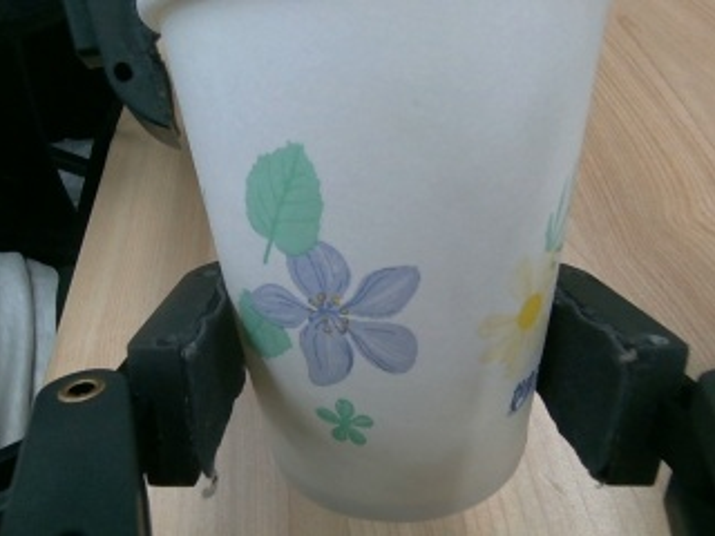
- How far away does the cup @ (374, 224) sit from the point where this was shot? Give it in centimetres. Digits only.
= 5.9
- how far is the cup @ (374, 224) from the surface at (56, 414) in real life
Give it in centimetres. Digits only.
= 4.7
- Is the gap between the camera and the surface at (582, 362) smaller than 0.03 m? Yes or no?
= no
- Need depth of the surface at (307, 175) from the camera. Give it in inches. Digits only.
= 2.2
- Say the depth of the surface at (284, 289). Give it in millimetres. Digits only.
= 67
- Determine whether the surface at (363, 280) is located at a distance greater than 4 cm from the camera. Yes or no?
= yes
